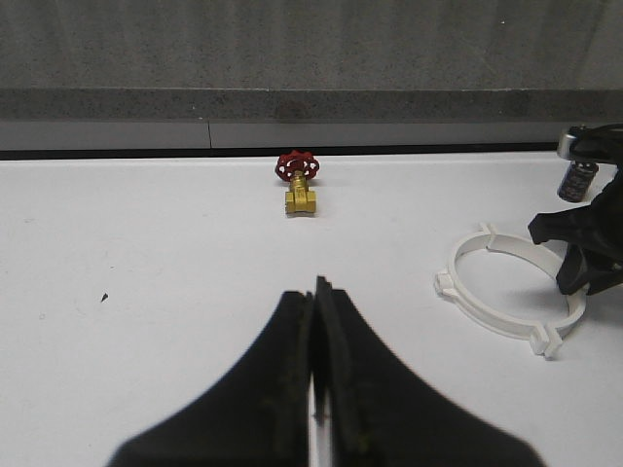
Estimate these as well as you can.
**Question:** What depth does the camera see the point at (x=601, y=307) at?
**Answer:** 0.445 m.

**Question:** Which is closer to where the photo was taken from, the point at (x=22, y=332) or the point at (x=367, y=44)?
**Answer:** The point at (x=22, y=332).

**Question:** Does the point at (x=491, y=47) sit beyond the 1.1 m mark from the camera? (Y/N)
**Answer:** N.

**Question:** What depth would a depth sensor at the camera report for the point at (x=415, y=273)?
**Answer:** 0.473 m.

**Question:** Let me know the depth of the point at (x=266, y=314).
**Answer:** 0.428 m.

